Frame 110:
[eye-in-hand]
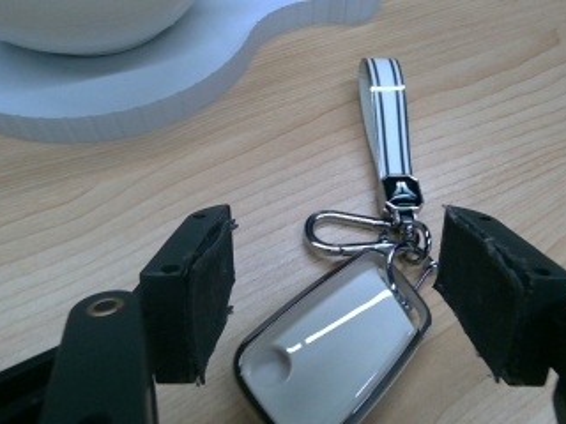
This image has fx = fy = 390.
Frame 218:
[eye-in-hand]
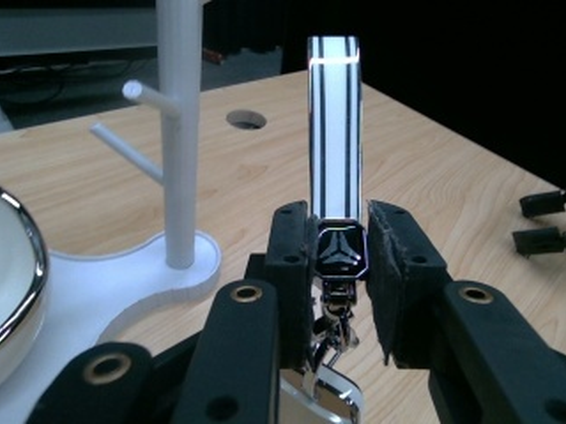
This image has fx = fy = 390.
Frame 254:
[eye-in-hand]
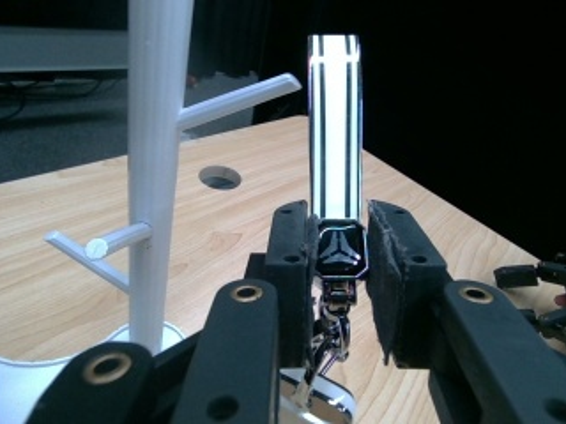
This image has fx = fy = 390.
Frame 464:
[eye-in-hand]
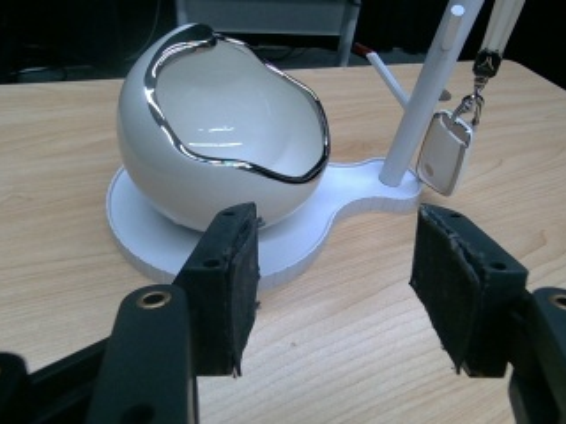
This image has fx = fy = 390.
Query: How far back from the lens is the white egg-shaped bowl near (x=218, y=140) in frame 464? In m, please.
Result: about 0.291 m
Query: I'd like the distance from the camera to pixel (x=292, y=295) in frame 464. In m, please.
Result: about 0.255 m
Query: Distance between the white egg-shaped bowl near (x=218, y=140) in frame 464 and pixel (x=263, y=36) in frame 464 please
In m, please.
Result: about 1.954 m
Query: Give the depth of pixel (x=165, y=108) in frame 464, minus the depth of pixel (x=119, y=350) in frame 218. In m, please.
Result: 0.205 m
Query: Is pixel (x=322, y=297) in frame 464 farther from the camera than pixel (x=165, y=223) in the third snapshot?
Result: yes
